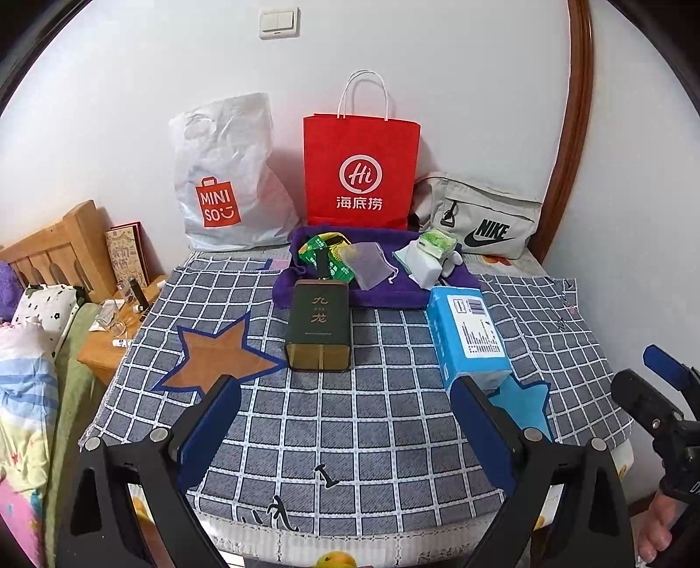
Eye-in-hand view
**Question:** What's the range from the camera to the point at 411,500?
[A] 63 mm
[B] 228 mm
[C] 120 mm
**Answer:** B

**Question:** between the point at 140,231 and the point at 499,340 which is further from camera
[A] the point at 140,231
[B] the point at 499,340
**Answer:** A

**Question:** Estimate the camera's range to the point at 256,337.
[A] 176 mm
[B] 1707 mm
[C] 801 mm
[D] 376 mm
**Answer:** D

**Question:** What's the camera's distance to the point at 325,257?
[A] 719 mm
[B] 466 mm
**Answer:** B

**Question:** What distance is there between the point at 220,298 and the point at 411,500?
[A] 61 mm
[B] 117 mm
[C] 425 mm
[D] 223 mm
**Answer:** C

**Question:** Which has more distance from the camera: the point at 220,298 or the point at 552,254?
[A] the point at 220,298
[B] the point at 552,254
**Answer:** B

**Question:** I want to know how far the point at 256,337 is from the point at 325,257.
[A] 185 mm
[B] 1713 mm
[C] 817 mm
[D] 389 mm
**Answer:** A

